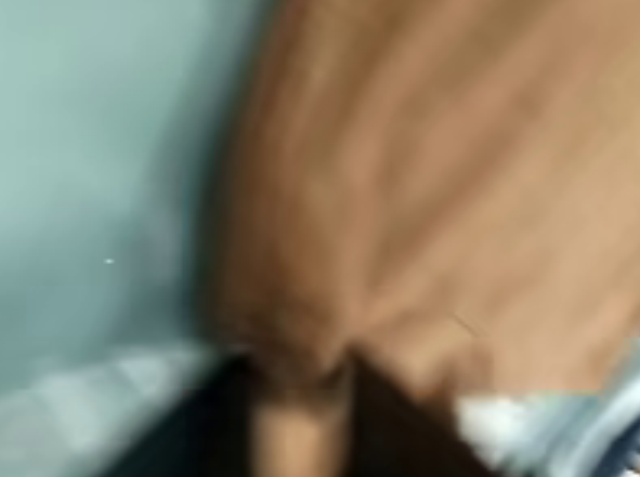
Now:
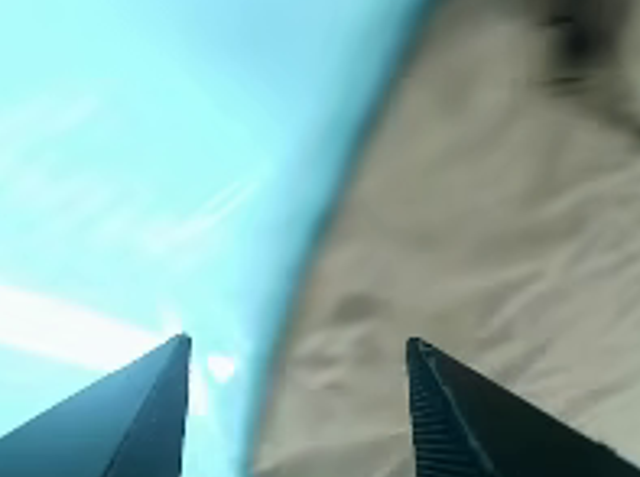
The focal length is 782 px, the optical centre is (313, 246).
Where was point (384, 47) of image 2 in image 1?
out of view
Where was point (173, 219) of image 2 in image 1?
out of view
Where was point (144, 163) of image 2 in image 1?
out of view
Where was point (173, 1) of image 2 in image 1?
out of view
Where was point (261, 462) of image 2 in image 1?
out of view
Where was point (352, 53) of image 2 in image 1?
[134, 27]
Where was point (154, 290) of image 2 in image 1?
out of view
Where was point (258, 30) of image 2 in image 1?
out of view
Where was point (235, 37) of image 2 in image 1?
out of view
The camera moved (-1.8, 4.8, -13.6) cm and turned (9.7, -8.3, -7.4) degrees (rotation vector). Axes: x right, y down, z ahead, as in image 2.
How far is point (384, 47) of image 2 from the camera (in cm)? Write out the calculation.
Same point in image 1: out of view, so can't triangulate
Depth ≈ 25.5 cm
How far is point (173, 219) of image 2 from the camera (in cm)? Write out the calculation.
Same point in image 1: out of view, so can't triangulate
Depth ≈ 24.8 cm
